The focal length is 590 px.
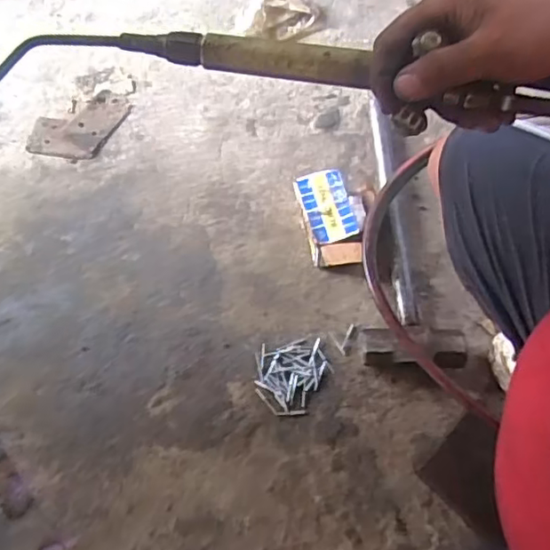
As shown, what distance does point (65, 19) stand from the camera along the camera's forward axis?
1108 millimetres

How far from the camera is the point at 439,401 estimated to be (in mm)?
877

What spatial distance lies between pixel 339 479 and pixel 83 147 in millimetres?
687

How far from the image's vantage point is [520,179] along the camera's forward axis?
581 millimetres

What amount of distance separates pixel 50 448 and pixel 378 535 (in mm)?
472

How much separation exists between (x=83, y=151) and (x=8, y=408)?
1.448 feet

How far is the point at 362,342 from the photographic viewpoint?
2.829 ft

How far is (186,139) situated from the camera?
1026 mm

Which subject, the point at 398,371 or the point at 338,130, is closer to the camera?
the point at 398,371

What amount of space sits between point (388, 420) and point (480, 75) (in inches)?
23.86

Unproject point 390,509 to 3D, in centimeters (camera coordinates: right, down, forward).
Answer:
(15.4, 31.0, 83.1)

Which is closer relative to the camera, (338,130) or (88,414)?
(88,414)

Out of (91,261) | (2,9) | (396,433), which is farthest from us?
(2,9)

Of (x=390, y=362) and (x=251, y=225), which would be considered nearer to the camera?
(x=390, y=362)

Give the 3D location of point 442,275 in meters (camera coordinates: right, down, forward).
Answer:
(0.264, -0.003, 0.938)

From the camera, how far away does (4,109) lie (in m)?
1.042

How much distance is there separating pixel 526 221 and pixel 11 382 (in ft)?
2.434

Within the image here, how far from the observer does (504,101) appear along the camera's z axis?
38.9 centimetres

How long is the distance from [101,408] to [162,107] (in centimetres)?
53.1

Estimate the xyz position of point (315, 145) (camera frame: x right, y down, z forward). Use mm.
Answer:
(72, -232, 1023)

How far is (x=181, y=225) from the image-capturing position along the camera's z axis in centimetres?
97.8

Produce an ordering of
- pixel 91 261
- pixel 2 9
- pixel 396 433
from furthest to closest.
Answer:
1. pixel 2 9
2. pixel 91 261
3. pixel 396 433

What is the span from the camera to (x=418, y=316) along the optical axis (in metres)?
0.874
